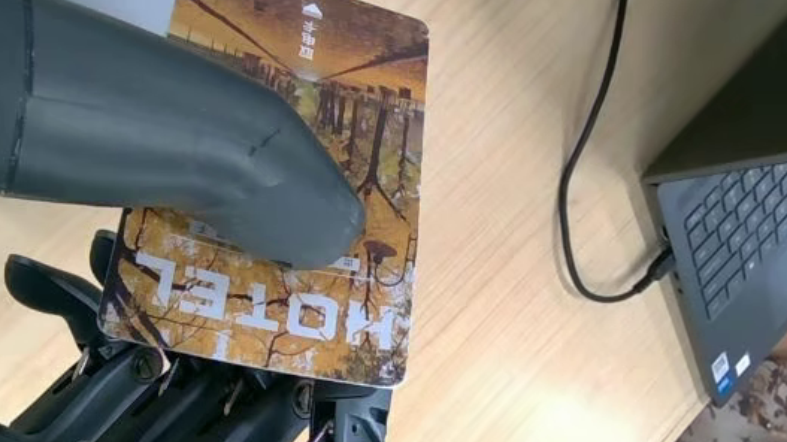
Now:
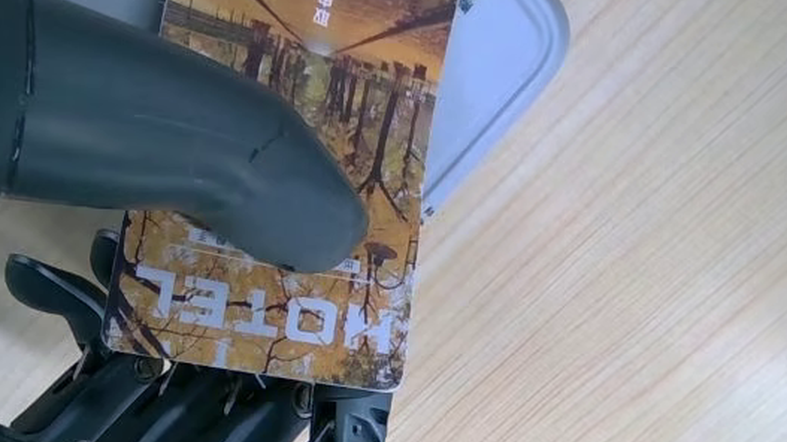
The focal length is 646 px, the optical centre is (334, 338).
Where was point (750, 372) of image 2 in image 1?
[501, 330]
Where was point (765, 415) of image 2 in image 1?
[516, 364]
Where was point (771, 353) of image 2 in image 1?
[513, 315]
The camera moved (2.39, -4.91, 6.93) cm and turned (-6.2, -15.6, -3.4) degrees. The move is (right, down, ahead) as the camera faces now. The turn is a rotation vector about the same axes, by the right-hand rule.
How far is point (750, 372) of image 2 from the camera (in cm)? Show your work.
Match in image 1: (501, 330)
Lens distortion: small
Without the rotation = (501, 330) rotated by (6.2, 15.6, 3.4) degrees = (713, 271)
Parallax in y = 271 - 372 = -101 px
Pixels from centre = 271 - 338 = -67 px
Depth = (focal length * move down - pixels from centre * move ahead) / parallax = (646 * (-4.91) - (-67) * 6.93) / (-101) = (-3171.86 - (-464.31)) / (-101) = -2707.55 / (-101) = 26.8 cm
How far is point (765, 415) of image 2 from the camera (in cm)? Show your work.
Match in image 1: (516, 364)
Lens distortion: small
Without the rotation = (516, 364) rotated by (6.2, 15.6, 3.4) degrees = (728, 310)
Parallax in y = 310 - 415 = -105 px
Pixels from centre = 310 - 338 = -28 px
Depth = (focal length * move down - pixels from centre * move ahead) / parallax = (646 * (-4.91) - (-28) * 6.93) / (-105) = (-3171.86 - (-194.04)) / (-105) = -2977.82 / (-105) = 28.4 cm
